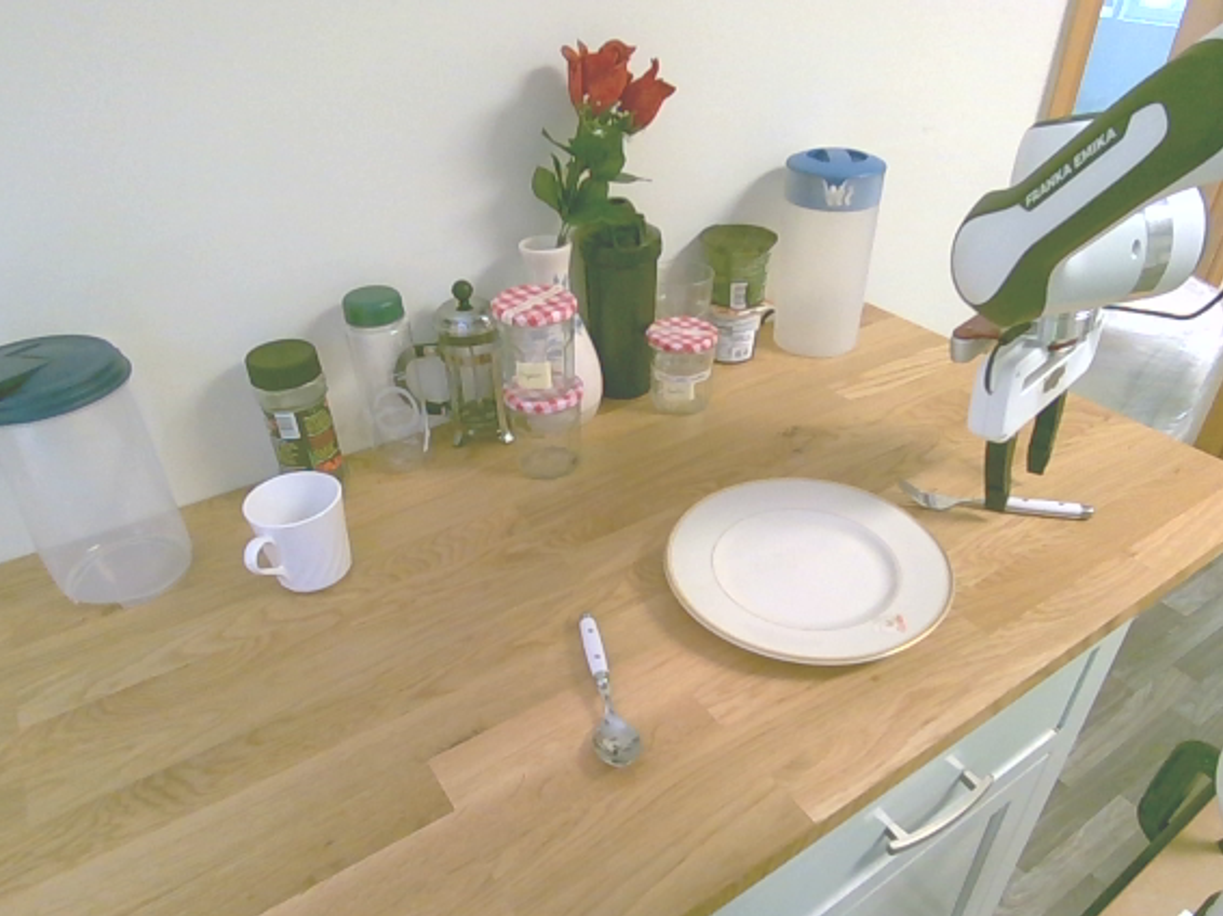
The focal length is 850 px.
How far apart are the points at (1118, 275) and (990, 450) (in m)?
0.22
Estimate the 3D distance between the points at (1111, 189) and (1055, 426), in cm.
38.7
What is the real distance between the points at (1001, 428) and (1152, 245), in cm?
18.5
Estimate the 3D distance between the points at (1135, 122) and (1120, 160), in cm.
2.2
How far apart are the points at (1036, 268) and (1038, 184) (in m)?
0.06
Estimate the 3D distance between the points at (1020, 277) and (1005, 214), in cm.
4.5
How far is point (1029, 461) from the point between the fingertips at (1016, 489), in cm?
4.2
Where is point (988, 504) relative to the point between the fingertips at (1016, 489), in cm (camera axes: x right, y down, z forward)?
-3.9, 1.6, -2.4
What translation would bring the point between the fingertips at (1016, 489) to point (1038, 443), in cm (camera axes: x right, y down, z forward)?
2.4, -4.7, 0.4
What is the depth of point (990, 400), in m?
0.73
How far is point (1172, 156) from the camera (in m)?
0.47
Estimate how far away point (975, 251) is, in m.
0.62
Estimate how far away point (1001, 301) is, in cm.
61.8
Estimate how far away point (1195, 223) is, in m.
0.60
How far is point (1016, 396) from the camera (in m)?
0.74
